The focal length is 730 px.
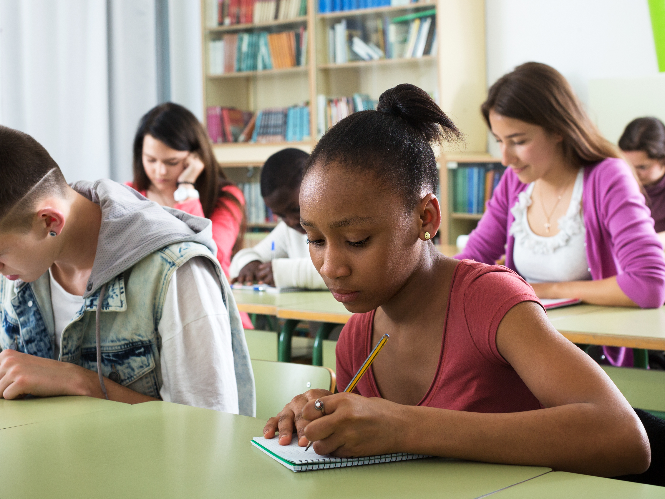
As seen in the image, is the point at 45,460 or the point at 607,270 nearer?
the point at 45,460

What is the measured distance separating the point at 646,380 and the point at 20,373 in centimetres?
128

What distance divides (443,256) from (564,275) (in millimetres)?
1309

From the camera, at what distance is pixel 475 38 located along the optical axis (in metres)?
4.94

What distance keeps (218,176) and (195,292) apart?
174cm

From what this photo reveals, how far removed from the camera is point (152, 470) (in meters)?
0.83

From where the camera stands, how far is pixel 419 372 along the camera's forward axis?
41.4 inches

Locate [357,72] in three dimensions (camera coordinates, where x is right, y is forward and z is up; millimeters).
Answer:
(166, 4936, 1204)

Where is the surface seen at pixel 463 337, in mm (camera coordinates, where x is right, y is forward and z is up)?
(176, 987, -118)

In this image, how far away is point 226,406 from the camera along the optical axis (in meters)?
1.30

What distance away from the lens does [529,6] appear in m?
4.93

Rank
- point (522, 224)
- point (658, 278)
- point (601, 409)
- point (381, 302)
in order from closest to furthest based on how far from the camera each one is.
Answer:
point (601, 409), point (381, 302), point (658, 278), point (522, 224)

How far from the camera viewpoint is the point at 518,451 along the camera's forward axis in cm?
81

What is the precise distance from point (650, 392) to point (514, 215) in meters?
0.91

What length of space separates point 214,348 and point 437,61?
12.0 feet

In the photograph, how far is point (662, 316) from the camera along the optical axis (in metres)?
1.97

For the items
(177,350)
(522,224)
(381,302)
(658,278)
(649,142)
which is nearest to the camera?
(381,302)

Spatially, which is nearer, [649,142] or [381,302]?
[381,302]

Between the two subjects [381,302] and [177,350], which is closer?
[381,302]

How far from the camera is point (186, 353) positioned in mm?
1316

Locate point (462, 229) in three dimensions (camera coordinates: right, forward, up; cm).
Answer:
(86, 484, 13)

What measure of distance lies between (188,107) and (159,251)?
15.8ft

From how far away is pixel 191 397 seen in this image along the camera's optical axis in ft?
4.24
